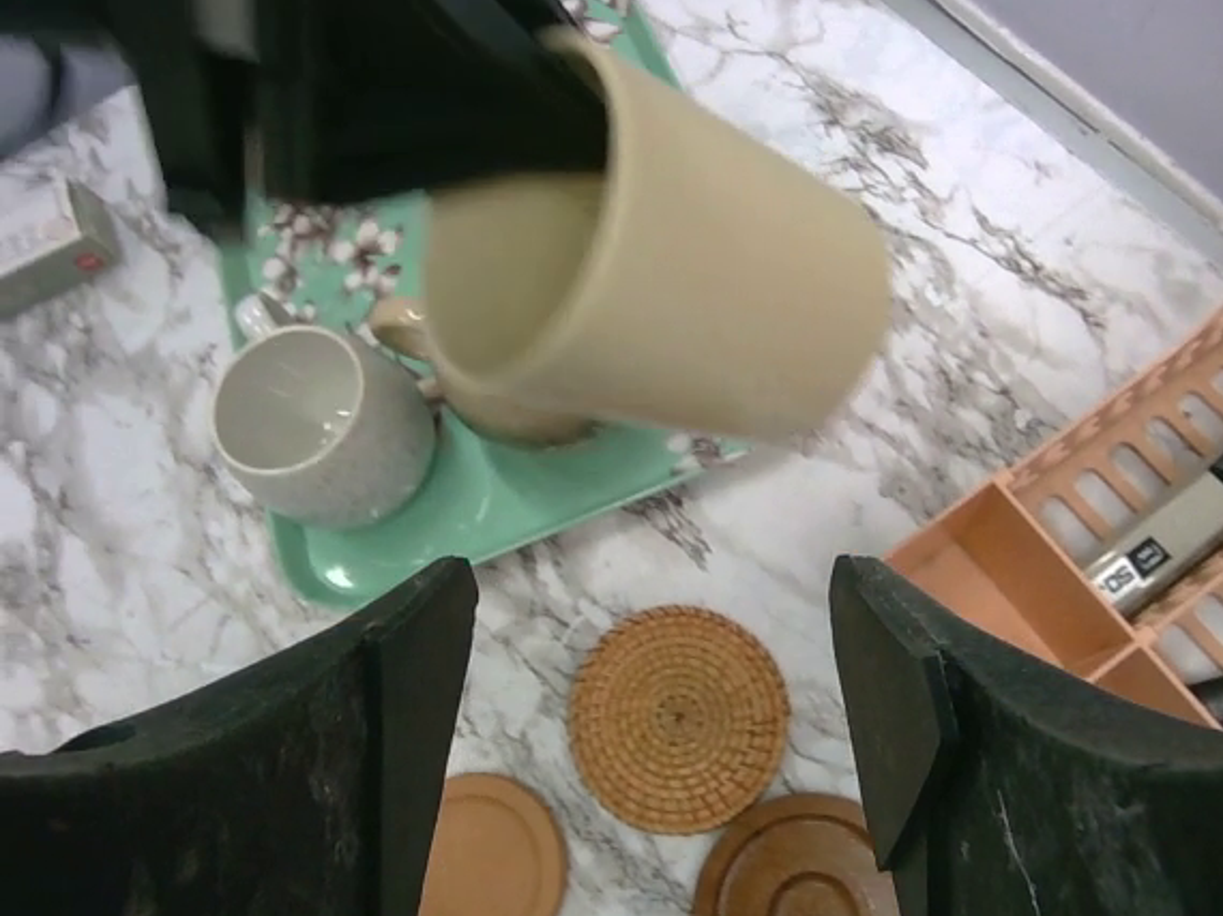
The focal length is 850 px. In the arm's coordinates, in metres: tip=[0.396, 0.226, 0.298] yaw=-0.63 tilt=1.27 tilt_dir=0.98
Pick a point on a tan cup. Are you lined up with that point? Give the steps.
Tan cup: pixel (698, 290)
Going straight down, the gripper lands at: (731, 724)
Gap right in the image ≈ 0.008 m (measured parallel to the ground, though from here the point appears left of the landing spot)
Gap up in the image ≈ 0.065 m
Image right, in the arm's axes = (cos(yaw), sin(yaw)) = (cos(-0.63), sin(-0.63)) = (0.808, -0.589)
Image up, in the arm's axes = (-sin(yaw), cos(yaw)) = (0.589, 0.808)
Move = gap right * image right + gap up * image up = 0.008 * (0.808, -0.589) + 0.065 * (0.589, 0.808) = (0.045, 0.048) m
New position = tip + move = (0.396, 0.226) + (0.045, 0.048) = (0.441, 0.274) m
Length of the move = sqrt(0.045^2 + 0.048^2) = 0.066 m
Lined up (within 0.02 m)? 0.066 >= 0.02, so no
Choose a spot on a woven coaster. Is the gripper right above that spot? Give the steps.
Woven coaster: pixel (679, 698)
Going straight down, the gripper lands at: (731, 724)
Gap right in the image ≈ -0.026 m
Gap up in the image ≈ 0.013 m
Image right, in the arm's axes = (cos(yaw), sin(yaw)) = (cos(-0.63), sin(-0.63)) = (0.808, -0.589)
Image up, in the arm's axes = (-sin(yaw), cos(yaw)) = (0.589, 0.808)
Move = gap right * image right + gap up * image up = -0.026 * (0.808, -0.589) + 0.013 * (0.589, 0.808) = (-0.013, 0.026) m
New position = tip + move = (0.396, 0.226) + (-0.013, 0.026) = (0.383, 0.252) m
Length of the move = sqrt((-0.013)^2 + 0.026^2) = 0.029 m
Lined up (within 0.02 m)? 0.029 >= 0.02, so no
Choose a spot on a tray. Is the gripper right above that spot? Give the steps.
Tray: pixel (494, 496)
Going straight down, the gripper lands at: (731, 724)
Gap right in the image ≈ -0.125 m
Gap up in the image ≈ 0.122 m
Image right, in the arm's axes = (cos(yaw), sin(yaw)) = (cos(-0.63), sin(-0.63)) = (0.808, -0.589)
Image up, in the arm's axes = (-sin(yaw), cos(yaw)) = (0.589, 0.808)
Move = gap right * image right + gap up * image up = -0.125 * (0.808, -0.589) + 0.122 * (0.589, 0.808) = (-0.029, 0.172) m
New position = tip + move = (0.396, 0.226) + (-0.029, 0.172) = (0.367, 0.398) m
Length of the move = sqrt((-0.029)^2 + 0.172^2) = 0.174 m
Lined up (within 0.02 m)? 0.174 >= 0.02, so no
